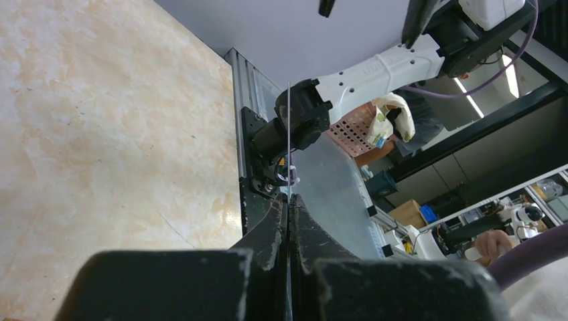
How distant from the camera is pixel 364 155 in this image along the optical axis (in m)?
1.46

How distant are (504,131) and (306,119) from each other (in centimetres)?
449.2

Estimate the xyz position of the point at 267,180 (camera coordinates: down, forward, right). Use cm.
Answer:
(3.3, 48.3, -3.5)

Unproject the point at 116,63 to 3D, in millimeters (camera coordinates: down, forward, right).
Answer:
(-123, 363, -218)

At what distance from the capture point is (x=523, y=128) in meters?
3.74

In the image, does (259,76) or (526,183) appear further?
(526,183)

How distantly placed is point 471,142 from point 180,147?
15.008ft

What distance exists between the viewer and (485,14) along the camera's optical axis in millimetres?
374

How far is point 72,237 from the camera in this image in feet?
0.73

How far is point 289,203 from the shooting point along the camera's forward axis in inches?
4.91

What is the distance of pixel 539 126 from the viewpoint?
365.0cm

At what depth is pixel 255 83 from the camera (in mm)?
697

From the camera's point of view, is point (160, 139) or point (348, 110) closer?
point (160, 139)

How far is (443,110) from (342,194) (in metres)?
0.55

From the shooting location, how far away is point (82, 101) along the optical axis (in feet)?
0.96

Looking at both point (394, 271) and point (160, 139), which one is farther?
point (160, 139)

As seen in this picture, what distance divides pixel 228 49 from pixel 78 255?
0.60 meters

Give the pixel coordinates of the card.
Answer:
(289, 134)
